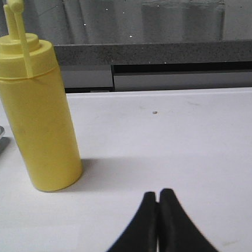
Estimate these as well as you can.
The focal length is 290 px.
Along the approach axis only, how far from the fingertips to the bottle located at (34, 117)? 17.5 centimetres
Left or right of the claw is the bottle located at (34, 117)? Left
